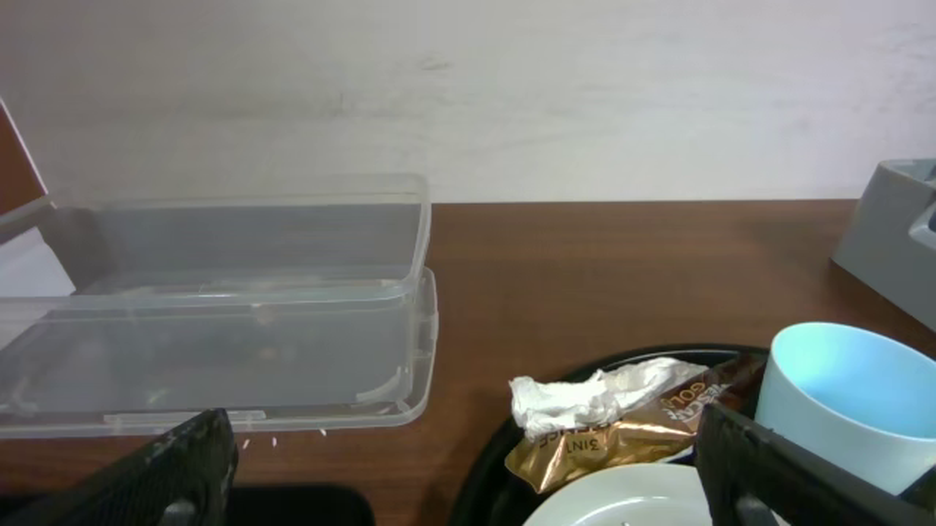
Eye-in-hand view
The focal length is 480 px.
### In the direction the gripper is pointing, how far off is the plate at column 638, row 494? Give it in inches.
approximately 4.0 in

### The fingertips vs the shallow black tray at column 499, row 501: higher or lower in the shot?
higher

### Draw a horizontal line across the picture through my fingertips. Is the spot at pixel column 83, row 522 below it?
yes

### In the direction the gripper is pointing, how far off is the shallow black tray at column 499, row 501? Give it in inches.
approximately 3.9 in

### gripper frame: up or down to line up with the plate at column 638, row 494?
down

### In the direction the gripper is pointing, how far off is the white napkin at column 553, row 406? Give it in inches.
approximately 5.5 in

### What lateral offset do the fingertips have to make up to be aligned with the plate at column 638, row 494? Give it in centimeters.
right: 9.0 cm

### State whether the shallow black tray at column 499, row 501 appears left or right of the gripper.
right

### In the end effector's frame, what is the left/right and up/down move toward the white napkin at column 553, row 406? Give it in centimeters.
right: 4.9 cm; down: 12.3 cm

